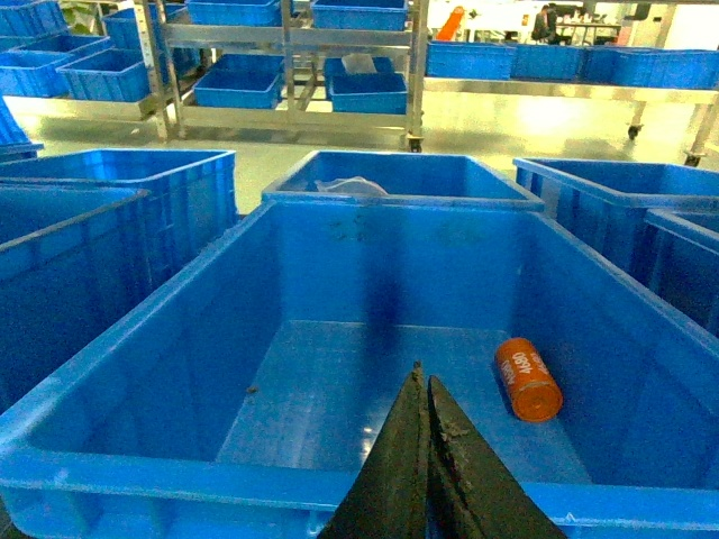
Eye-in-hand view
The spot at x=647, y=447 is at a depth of 11.0in.
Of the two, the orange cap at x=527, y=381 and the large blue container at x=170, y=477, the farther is the orange cap.
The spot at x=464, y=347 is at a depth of 21.1in.
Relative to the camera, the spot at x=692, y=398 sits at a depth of 9.6in.
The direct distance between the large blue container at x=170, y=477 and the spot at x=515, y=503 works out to 4.8in.
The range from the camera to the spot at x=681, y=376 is 10.0in.
